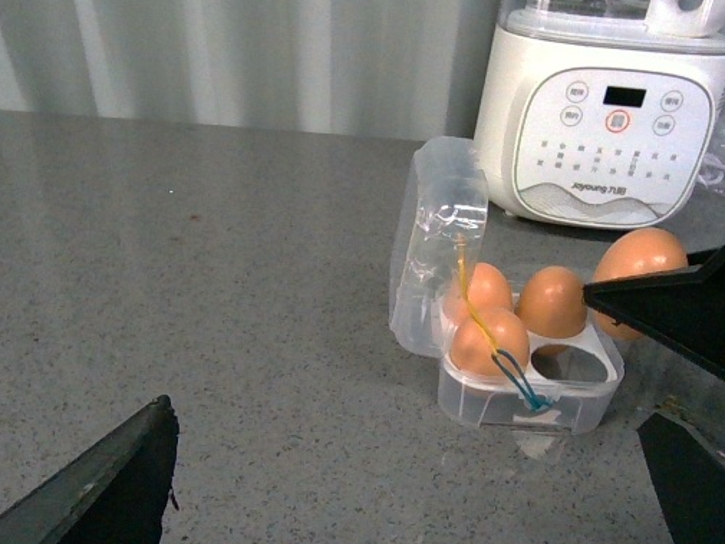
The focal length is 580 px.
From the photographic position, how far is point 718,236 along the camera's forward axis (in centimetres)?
56.1

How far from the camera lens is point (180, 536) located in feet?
0.803

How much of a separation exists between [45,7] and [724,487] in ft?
2.804

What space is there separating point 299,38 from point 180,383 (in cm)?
52.9

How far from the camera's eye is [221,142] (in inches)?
28.29

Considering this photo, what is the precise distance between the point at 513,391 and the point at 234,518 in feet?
0.497

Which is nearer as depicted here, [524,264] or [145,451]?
[145,451]

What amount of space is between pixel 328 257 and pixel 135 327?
164 mm

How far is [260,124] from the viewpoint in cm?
77.2

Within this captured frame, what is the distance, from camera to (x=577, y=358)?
1.089 ft

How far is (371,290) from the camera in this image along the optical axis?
43.2 cm

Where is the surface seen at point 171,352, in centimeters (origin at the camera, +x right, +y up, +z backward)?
(-12.0, -5.1, -35.6)

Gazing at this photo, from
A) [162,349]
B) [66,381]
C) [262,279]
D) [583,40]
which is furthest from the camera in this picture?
[583,40]

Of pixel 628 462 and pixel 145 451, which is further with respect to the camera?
pixel 628 462

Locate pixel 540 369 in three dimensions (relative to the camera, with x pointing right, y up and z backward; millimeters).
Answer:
(101, -56, -323)

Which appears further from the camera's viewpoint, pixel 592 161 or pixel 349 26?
pixel 349 26

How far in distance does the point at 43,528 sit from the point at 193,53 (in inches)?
29.81

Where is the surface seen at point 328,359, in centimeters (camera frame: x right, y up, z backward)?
(-2.2, -5.5, -35.6)

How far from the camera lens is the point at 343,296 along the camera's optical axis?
0.422 meters

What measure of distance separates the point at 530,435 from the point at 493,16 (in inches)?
21.91

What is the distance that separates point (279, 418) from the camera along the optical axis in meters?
0.310

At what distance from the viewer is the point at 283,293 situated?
1.382ft

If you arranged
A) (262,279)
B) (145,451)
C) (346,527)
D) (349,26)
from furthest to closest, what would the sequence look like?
(349,26) > (262,279) > (346,527) > (145,451)
